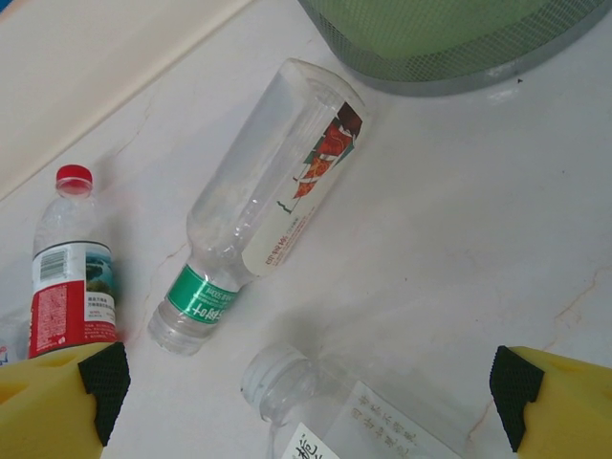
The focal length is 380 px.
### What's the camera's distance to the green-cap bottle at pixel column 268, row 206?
around 222 millimetres

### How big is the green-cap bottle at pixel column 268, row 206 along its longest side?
around 202 millimetres

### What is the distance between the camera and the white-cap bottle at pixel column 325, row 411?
around 220 millimetres

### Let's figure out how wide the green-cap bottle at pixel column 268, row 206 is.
around 69 millimetres

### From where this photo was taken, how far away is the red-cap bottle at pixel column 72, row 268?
around 305 millimetres

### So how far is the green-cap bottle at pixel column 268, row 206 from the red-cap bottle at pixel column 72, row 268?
around 193 millimetres

